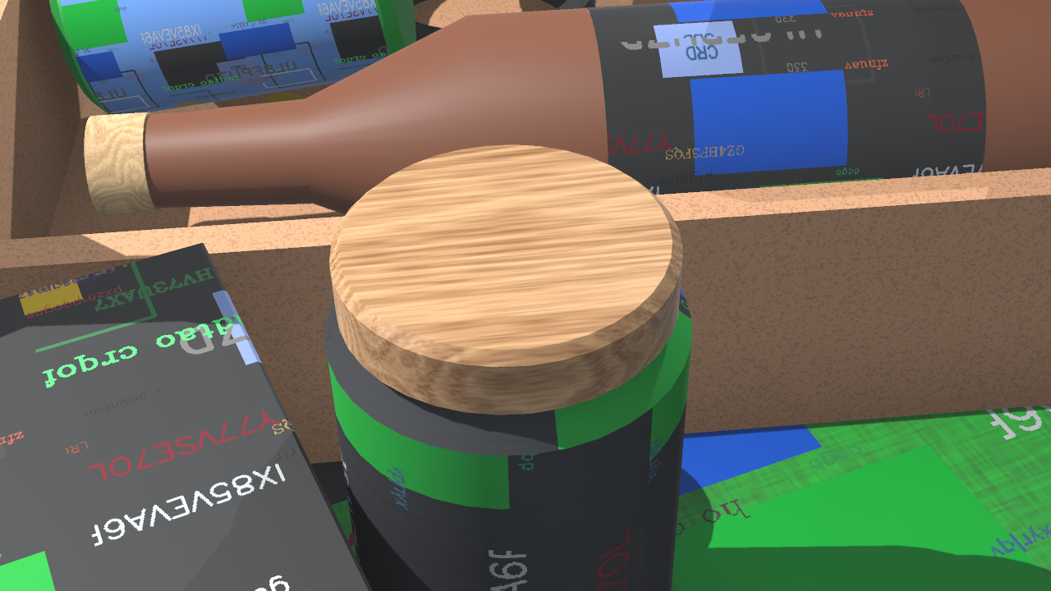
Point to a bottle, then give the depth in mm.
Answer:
(627, 103), 395 mm

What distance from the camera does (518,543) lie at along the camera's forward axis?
252 mm

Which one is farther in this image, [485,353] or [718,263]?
[718,263]

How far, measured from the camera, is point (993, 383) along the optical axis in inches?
15.30

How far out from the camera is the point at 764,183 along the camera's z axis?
404 mm

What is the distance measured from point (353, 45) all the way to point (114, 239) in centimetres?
14.4

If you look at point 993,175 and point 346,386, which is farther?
point 993,175

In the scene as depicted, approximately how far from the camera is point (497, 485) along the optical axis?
0.241m

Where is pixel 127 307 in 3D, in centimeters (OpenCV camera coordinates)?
(-8.5, 0.3, 29.8)

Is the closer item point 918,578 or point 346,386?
point 346,386

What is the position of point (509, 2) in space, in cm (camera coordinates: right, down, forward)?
(-0.7, -12.1, 57.6)

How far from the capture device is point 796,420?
391 millimetres

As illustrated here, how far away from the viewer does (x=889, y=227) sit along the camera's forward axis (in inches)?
13.74

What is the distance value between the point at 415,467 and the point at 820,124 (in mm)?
202

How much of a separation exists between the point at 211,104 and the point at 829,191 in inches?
10.28

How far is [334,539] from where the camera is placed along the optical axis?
0.248 metres

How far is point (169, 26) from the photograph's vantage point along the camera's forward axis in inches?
17.72

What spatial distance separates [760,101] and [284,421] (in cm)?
18.8
